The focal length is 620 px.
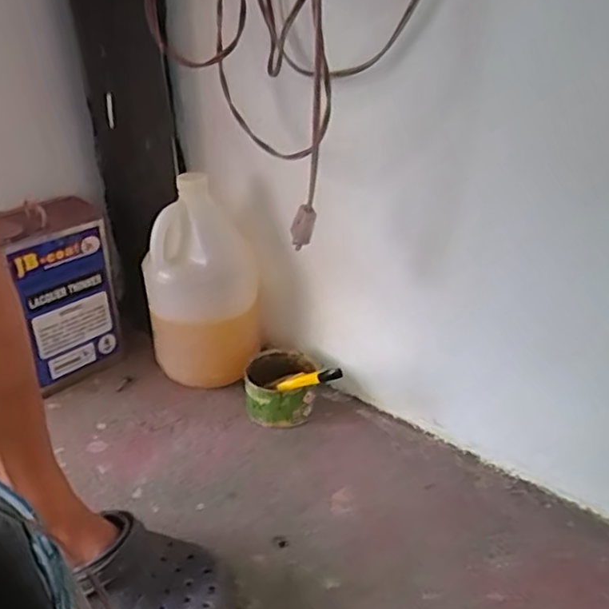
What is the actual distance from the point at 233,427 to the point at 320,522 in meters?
0.20

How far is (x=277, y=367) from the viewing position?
92.0 centimetres

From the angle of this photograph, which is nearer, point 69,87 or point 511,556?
point 511,556

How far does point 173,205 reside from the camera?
0.85m

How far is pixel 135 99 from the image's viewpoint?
2.961ft

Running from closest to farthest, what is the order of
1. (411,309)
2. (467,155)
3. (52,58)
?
(467,155) < (411,309) < (52,58)

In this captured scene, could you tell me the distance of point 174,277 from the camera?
859 millimetres

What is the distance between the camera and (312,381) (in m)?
0.80

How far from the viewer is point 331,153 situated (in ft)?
2.78

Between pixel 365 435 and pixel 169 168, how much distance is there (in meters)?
0.49

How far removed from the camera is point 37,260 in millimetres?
843

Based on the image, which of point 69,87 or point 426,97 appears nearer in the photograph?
point 426,97

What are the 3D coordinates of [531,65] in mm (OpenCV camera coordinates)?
(171, -179, 465)

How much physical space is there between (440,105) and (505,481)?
0.46m

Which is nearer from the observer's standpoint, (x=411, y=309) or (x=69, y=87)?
(x=411, y=309)

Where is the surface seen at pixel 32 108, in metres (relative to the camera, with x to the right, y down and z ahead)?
(-0.396, -0.285, 0.909)

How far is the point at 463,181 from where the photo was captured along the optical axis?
63.8 cm

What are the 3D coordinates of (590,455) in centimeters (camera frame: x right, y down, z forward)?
(31.7, 16.7, 69.2)

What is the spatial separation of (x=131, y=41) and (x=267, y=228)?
322mm

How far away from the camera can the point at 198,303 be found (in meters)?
0.87

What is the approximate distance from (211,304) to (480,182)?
0.42m

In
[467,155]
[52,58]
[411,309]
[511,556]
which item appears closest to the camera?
[467,155]

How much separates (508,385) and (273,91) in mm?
470
